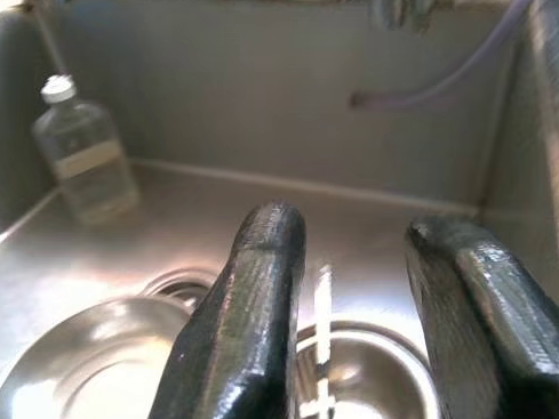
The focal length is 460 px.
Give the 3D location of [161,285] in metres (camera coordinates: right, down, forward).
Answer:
(-0.122, 0.081, 0.484)

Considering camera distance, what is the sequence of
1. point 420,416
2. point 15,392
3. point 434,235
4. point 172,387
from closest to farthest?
1. point 172,387
2. point 434,235
3. point 420,416
4. point 15,392

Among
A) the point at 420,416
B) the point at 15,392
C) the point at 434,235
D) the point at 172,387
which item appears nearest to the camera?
the point at 172,387

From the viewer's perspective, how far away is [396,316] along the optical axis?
1.366 ft

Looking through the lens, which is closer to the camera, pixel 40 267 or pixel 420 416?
pixel 420 416

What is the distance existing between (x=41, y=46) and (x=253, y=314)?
0.607 meters

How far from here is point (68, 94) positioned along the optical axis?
48.3 centimetres

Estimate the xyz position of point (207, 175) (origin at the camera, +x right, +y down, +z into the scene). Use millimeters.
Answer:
(-94, -44, 613)

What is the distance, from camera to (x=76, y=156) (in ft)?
1.708

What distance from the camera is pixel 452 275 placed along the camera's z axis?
71 mm

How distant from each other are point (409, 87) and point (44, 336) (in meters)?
0.403

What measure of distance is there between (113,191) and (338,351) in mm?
342

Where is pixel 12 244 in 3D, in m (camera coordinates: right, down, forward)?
(-0.316, 0.042, 0.551)

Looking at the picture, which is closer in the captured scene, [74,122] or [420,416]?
[420,416]

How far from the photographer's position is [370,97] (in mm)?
456

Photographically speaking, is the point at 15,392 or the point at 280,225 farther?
the point at 15,392

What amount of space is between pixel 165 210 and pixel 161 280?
11.2cm

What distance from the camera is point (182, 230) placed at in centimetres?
54.3

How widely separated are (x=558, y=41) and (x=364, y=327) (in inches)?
9.62

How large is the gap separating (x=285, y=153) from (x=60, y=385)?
330 mm

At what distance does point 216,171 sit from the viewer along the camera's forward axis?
0.611 meters

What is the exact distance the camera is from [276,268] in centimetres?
6.9

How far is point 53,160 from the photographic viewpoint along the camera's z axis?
1.704 ft
